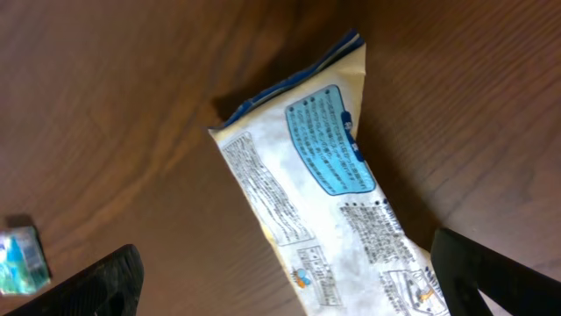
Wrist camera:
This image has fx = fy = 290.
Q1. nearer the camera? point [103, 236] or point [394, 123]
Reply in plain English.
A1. I'd say point [394, 123].

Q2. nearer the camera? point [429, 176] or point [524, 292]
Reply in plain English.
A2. I'd say point [524, 292].

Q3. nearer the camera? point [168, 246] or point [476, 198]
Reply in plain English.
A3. I'd say point [476, 198].

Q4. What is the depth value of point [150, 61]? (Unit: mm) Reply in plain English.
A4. 254 millimeters.

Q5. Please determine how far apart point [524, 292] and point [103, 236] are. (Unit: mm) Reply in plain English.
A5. Close to 358 millimeters.

